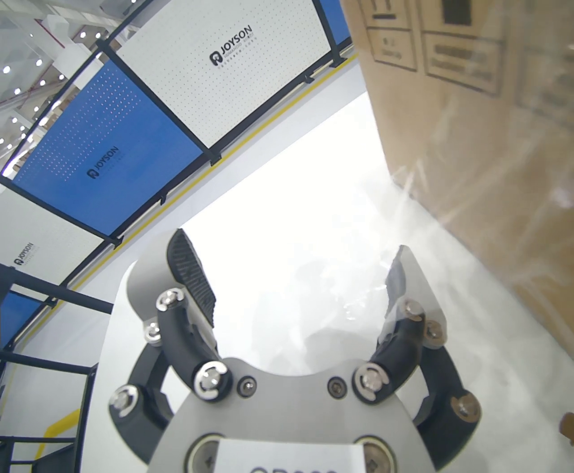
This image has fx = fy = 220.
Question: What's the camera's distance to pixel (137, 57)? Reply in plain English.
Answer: Somewhere near 148 cm.

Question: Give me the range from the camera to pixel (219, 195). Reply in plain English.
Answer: The camera is 170 cm from pixel (219, 195).

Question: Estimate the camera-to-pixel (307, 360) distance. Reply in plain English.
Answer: 15 cm, roughly.

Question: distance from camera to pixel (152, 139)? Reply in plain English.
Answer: Roughly 186 cm from the viewpoint.

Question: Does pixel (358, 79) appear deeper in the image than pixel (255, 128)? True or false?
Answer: false

